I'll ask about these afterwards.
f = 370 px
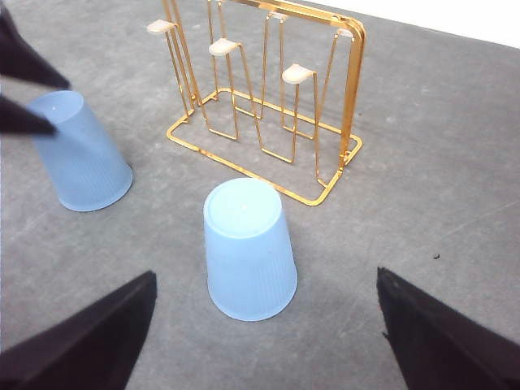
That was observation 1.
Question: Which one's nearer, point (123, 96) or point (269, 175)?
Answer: point (269, 175)

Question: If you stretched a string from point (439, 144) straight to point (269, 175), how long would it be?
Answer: 8.3 inches

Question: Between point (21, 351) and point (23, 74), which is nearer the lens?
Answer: point (21, 351)

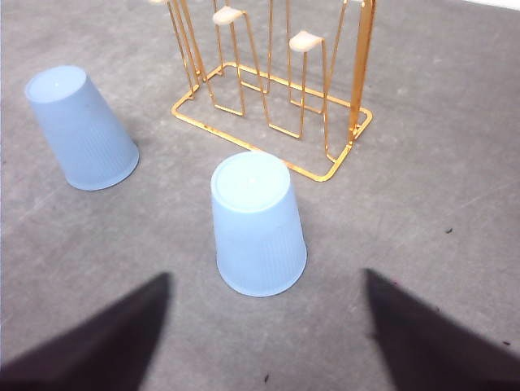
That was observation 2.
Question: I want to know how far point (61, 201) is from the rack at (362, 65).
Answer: 13.2 inches

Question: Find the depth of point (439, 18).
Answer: 22.5 inches

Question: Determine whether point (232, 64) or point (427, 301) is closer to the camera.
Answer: point (427, 301)

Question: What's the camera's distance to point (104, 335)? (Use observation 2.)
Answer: 3.3 inches

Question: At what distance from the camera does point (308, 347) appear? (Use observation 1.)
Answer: 11.9 inches

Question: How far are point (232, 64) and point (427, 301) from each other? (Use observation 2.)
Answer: 15.7 inches

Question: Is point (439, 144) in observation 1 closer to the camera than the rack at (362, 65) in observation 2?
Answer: no

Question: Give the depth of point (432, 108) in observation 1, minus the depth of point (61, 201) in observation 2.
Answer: 4.0 inches

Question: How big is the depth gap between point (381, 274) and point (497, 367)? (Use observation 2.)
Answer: 9.9 inches

